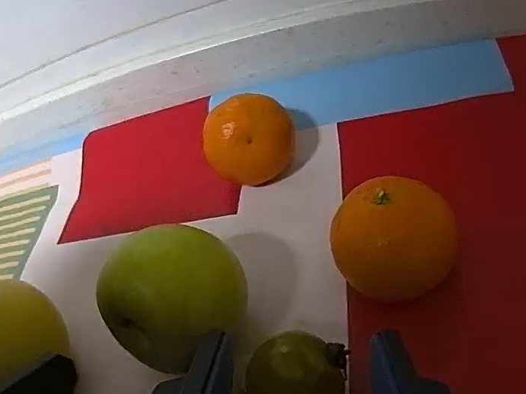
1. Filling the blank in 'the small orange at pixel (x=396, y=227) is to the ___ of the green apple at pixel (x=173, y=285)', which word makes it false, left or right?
Left.
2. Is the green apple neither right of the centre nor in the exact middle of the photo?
Yes.
